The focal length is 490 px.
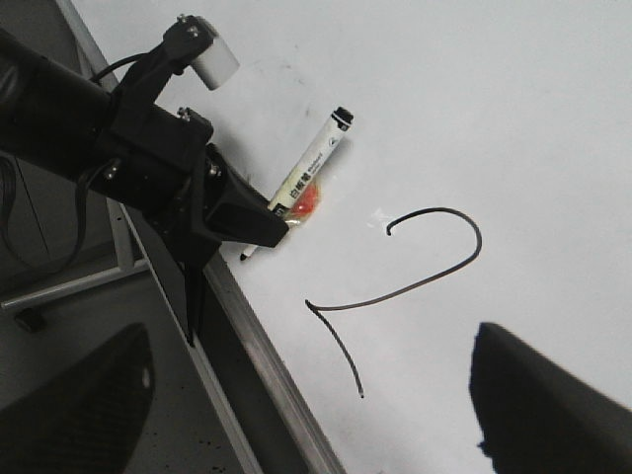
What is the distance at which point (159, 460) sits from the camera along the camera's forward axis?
1095 millimetres

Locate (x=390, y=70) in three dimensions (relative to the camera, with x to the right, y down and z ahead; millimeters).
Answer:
(56, -113, 355)

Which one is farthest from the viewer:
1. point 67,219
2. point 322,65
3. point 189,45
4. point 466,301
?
point 67,219

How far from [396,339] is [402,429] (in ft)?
0.169

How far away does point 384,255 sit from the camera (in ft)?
1.056

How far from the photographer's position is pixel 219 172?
0.998 feet

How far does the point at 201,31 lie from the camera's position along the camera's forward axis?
0.254 metres

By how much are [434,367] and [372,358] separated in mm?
40

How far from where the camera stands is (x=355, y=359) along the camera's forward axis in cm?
31.5

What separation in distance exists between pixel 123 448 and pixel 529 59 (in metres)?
0.305

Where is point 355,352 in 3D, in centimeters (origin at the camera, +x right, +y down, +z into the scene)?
(2.8, 8.2, 31.6)

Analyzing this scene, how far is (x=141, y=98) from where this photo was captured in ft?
0.852

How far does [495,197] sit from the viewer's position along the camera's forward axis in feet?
0.962

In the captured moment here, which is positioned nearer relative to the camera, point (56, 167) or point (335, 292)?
point (56, 167)

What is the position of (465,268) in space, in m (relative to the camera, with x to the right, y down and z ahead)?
(0.091, 0.026, 0.293)

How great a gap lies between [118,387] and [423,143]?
274mm

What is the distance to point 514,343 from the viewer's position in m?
0.095

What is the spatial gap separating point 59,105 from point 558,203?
0.273 metres

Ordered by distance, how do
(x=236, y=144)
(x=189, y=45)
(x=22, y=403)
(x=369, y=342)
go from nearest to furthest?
(x=22, y=403), (x=189, y=45), (x=369, y=342), (x=236, y=144)

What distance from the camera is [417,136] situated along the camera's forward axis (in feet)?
1.084

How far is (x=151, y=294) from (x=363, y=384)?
115.9 centimetres

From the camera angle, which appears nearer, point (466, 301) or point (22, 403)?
point (22, 403)
